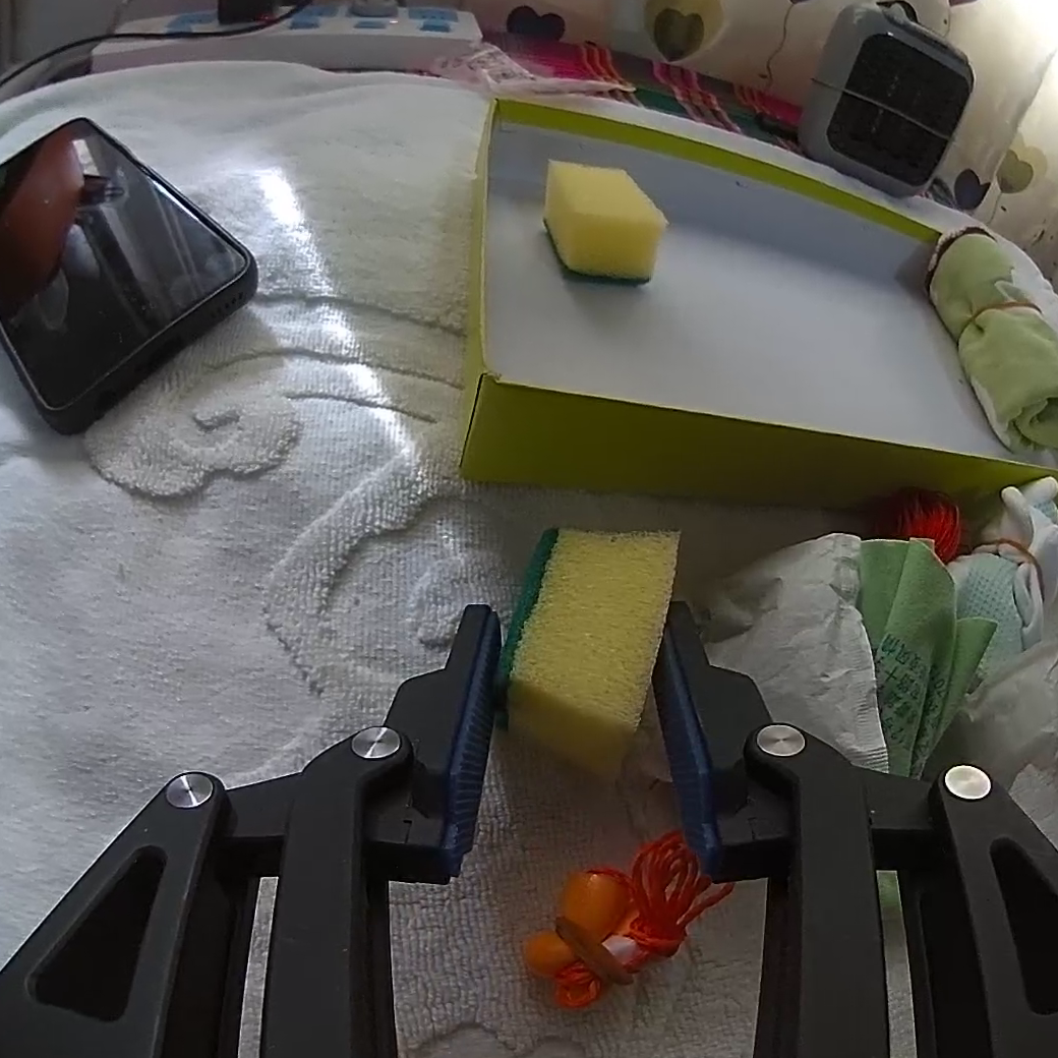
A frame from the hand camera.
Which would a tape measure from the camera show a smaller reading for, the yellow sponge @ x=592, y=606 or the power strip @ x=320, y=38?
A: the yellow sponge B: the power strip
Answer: A
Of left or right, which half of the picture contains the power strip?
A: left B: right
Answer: A
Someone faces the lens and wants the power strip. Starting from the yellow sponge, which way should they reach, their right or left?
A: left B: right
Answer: B
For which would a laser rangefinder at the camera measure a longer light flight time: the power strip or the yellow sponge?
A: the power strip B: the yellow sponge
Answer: A
